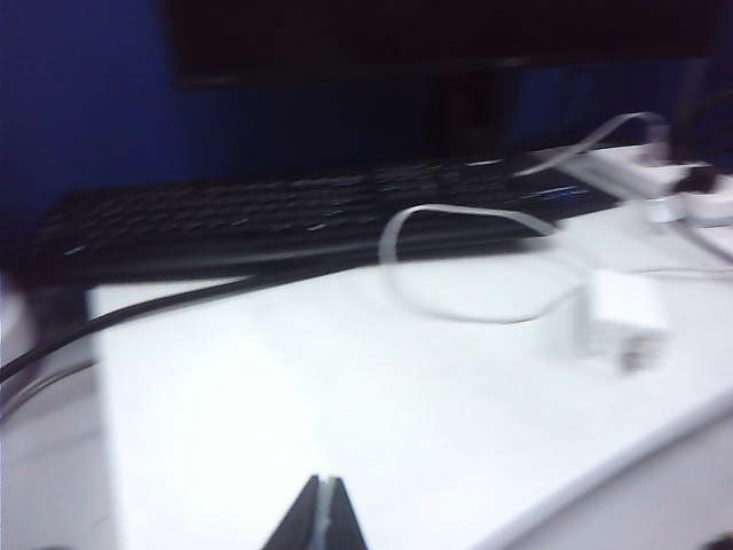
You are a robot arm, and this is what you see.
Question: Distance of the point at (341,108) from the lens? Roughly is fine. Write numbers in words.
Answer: twenty-four inches

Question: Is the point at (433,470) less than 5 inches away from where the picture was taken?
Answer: nope

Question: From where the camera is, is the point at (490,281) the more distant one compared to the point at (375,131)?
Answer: nope

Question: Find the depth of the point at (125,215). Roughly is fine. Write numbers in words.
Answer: eighteen inches

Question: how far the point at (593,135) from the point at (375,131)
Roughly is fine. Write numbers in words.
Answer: fourteen inches

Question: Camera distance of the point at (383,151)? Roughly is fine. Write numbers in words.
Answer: twenty-six inches

